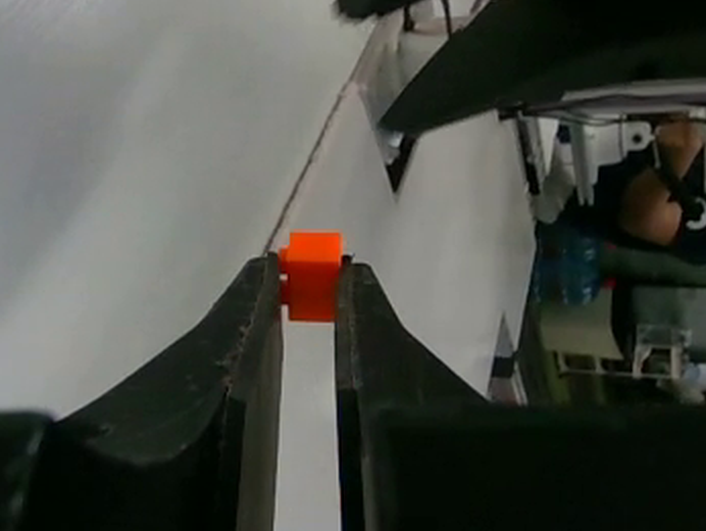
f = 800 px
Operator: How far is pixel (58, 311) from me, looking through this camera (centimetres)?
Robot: It's about 32.8 centimetres away.
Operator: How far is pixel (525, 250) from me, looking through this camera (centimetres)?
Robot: It's about 119.3 centimetres away.
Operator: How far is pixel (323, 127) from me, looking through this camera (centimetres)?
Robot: It's about 55.3 centimetres away.
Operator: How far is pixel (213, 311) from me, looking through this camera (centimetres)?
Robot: It's about 11.7 centimetres away.
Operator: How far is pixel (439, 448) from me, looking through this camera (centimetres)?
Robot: It's about 3.4 centimetres away.
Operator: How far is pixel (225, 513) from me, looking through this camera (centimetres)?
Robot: It's about 7.9 centimetres away.
